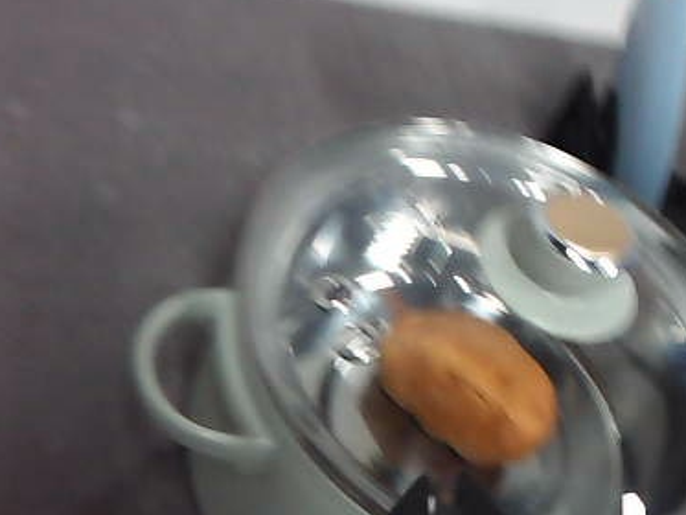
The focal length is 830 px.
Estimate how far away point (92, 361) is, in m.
0.44
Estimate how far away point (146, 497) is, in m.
0.40
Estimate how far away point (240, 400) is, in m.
0.31
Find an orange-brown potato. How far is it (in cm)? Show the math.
Location: (458, 370)
Edge pixels: (400, 317), (537, 448)
Apparent span = sqrt((537 - 400)^2 + (448 - 317)^2) = 190 px
Physical span: about 9.0 cm
Distance = focal length * physical span / apparent span = 830 * 9.0 / 190 = 39.3 cm
